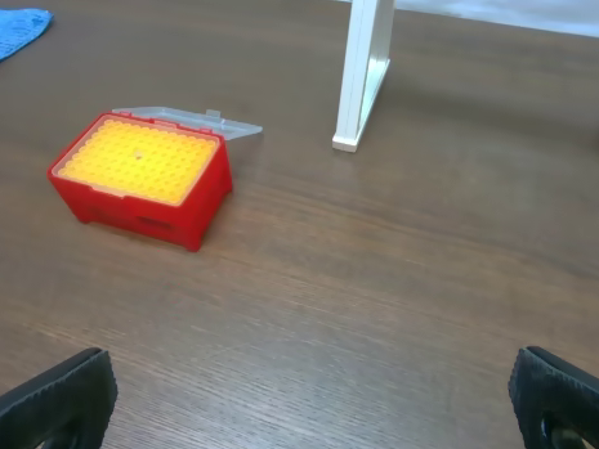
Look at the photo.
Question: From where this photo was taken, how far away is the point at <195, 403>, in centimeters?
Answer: Estimated at 28.4 centimeters.

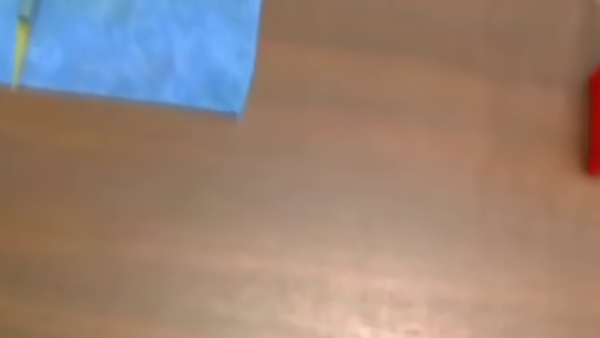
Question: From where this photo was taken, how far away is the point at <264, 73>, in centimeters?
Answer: Estimated at 45.3 centimeters.

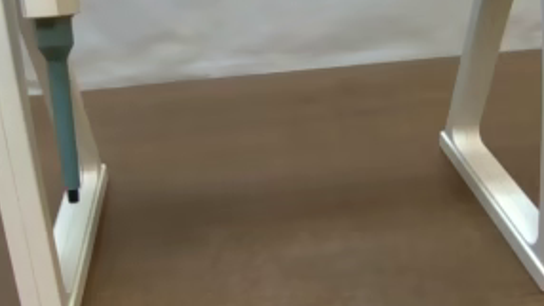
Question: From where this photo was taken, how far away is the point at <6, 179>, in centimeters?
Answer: Estimated at 30.7 centimeters.

